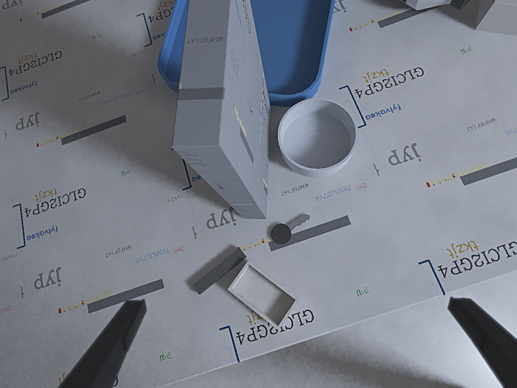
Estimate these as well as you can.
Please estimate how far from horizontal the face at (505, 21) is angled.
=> 90 degrees
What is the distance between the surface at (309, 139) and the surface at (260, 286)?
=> 0.179m
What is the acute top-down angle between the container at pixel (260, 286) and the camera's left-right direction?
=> 36 degrees
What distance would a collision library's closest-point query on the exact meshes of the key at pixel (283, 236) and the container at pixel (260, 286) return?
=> 0.033m
